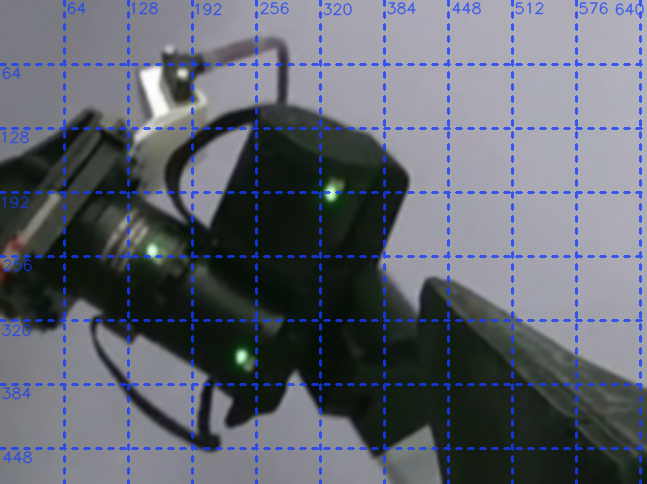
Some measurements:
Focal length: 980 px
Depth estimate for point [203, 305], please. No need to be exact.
~43 cm
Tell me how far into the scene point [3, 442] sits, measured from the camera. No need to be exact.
~101 cm
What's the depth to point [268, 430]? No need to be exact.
~93 cm
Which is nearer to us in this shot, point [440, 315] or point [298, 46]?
point [440, 315]
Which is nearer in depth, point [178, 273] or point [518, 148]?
point [178, 273]
